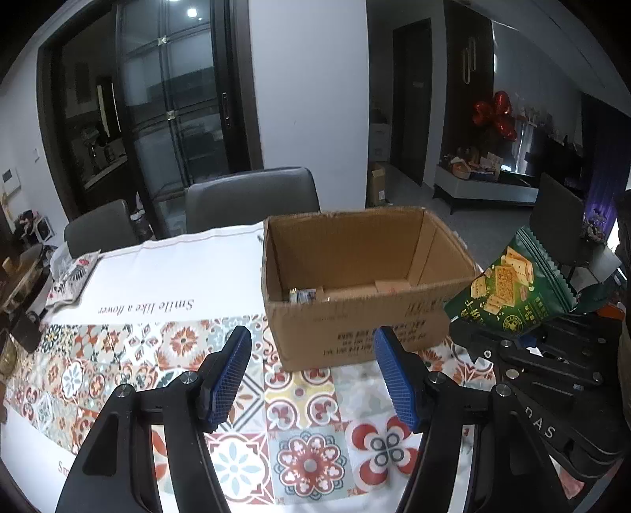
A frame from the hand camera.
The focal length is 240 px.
Is the open brown cardboard box located at (355, 312) nearer to the camera than the surface at (161, 324), or the other way round? -> open brown cardboard box located at (355, 312)
Can you measure the dark green crinkle-edged cracker packet located at (509, 288) to the counter located at (166, 272) (centimetres)? Number only. -> 57.7
Can you tell if the dark green crinkle-edged cracker packet located at (509, 288) is more than 7.4 cm away from the camera? (yes/no) -> yes
The surface at (267, 201) farther than the counter located at (166, 272) by (centimetres)? Number only. -> 14.9
Find the distance between the surface at (391, 450) and the camera. Answer in centimetres. Number only. -> 21.5
Which is the more faraway one, the surface at (275, 469) or the surface at (179, 131)? -> surface at (179, 131)
How far does the camera sit from the surface at (258, 379) (centimetres)? Number only. -> 29.9
